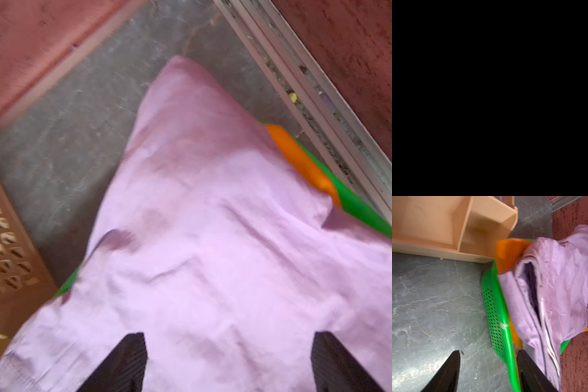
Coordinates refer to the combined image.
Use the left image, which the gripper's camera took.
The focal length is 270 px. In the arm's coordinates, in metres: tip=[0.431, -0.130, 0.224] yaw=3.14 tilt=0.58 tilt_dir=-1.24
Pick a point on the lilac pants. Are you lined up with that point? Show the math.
Lilac pants: at (220, 253)
Spot straight below the gripper: (253, 289)
Offset right in the image ≈ -0.022 m
Offset up in the image ≈ 0.024 m
Image right, in the arm's axes = (cos(yaw), sin(yaw)) = (cos(3.14), sin(3.14)) = (-1.000, 0.002)
Image up, in the arm's axes = (-sin(yaw), cos(yaw)) = (-0.002, -1.000)
Move = offset right · image right + offset up · image up = -0.022 · (-1.000, 0.002) + 0.024 · (-0.002, -1.000) = (0.022, -0.024) m
New position = tip + move = (0.431, -0.130) + (0.022, -0.024) = (0.453, -0.154) m
Distance to move = √(0.022² + (-0.024)²) = 0.033 m
Lined up (within 0.02 m)? 0.033 ≥ 0.02, so no
